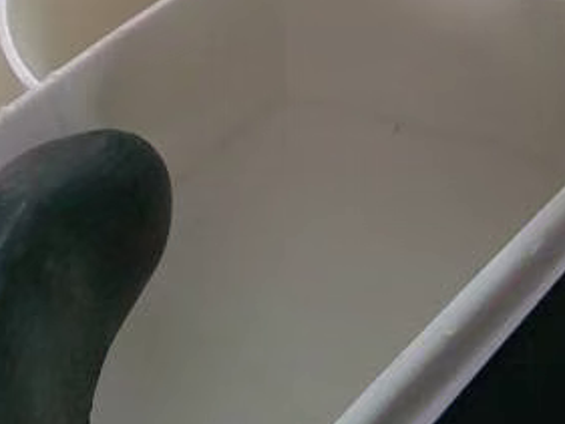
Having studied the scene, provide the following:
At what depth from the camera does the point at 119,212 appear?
3.45 inches

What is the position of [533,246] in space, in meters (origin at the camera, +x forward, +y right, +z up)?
(0.091, 0.028, -0.004)

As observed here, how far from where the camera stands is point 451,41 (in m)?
0.110

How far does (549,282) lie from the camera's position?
94 mm

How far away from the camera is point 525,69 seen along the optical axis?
4.23 inches

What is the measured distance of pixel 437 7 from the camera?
0.353 ft

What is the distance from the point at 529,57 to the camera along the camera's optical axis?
105 mm

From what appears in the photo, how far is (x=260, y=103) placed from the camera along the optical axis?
128 millimetres

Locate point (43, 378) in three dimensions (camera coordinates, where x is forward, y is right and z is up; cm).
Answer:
(7.2, -2.0, -1.4)

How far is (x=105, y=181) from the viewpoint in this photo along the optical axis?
86mm

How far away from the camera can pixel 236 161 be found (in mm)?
127
